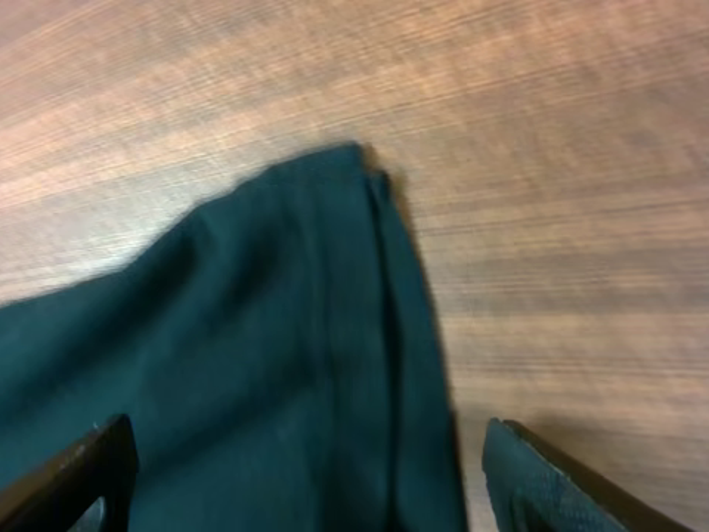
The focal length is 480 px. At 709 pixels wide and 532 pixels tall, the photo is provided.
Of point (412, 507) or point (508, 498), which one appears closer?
point (508, 498)

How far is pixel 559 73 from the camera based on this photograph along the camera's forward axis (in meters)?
0.113

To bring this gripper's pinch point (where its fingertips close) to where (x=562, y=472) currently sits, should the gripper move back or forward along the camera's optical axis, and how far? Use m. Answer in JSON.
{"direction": "back", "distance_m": 0.023}

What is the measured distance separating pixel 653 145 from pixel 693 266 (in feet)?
0.085

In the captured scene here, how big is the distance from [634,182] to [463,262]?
3.8cm

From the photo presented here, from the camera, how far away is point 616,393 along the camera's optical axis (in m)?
0.099

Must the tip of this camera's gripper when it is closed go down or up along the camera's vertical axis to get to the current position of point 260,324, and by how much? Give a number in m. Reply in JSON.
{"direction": "up", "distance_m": 0.018}

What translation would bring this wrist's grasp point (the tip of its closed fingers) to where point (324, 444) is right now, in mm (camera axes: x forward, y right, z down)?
(27, -1, 11)

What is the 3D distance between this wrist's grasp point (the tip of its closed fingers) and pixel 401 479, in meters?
0.029

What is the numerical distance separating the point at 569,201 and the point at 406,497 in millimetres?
76

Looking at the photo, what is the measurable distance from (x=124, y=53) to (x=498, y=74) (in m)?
0.141

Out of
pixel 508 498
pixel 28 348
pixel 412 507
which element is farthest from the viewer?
pixel 28 348

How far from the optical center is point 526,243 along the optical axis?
11.0 centimetres

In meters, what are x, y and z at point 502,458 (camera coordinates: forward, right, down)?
(0.089, 0.027, 0.035)

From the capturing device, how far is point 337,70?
0.450 ft

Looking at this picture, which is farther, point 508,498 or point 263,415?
point 263,415

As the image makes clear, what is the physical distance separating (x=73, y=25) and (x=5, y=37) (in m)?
0.053

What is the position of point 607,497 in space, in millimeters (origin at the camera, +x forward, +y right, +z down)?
(65, 33, 30)

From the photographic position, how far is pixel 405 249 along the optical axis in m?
0.120

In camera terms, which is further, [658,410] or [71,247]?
[71,247]

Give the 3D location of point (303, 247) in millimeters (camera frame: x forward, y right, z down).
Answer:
(132, -14, -5)

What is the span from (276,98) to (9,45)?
0.541 feet

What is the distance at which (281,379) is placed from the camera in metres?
0.129

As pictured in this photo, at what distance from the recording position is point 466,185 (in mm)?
117

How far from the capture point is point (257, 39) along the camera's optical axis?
151 millimetres

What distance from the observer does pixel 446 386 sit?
112 millimetres

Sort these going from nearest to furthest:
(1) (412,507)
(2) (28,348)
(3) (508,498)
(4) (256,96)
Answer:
(3) (508,498) < (1) (412,507) < (4) (256,96) < (2) (28,348)
